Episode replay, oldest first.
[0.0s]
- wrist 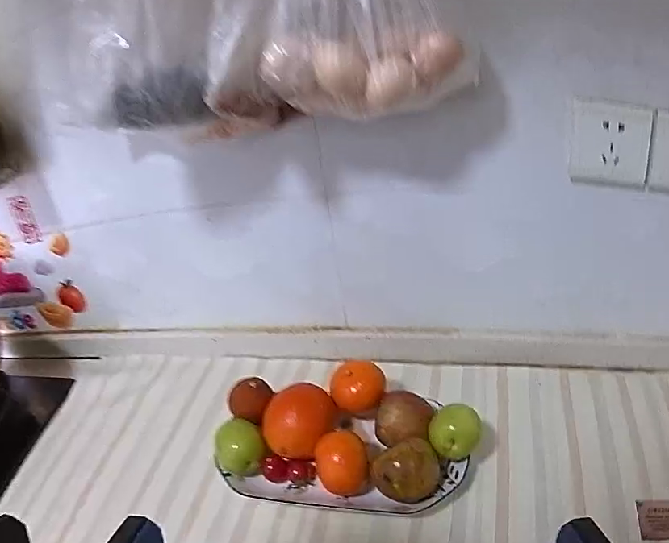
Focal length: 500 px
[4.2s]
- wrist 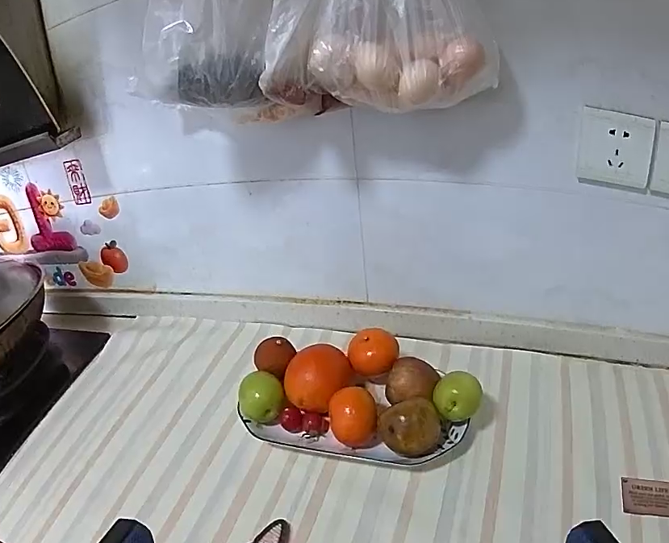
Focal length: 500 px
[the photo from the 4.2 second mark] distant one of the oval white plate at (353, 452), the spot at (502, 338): The spot at (502, 338).
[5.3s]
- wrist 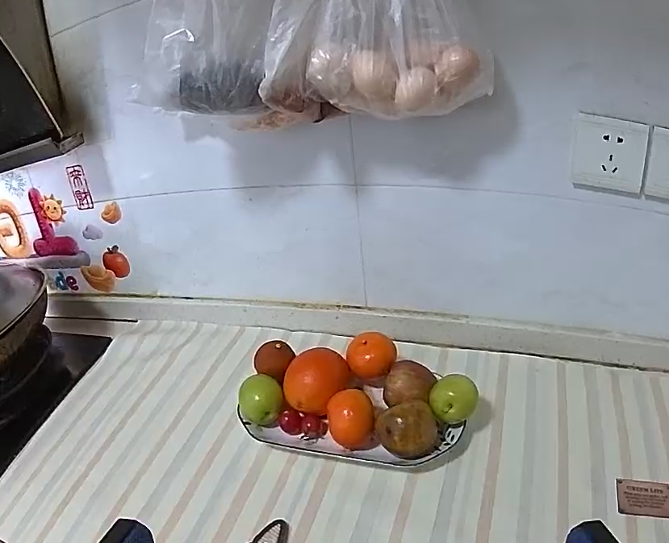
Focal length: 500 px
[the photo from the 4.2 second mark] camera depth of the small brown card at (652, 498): 42.3 cm.
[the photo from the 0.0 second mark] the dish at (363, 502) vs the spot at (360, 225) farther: The spot at (360, 225).
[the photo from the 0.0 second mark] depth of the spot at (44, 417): 66.0 cm.
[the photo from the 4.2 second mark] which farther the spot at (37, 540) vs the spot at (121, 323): The spot at (121, 323).
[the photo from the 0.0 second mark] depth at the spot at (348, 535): 43.9 cm.
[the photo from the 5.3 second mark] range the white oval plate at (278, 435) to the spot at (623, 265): 49.1 cm.
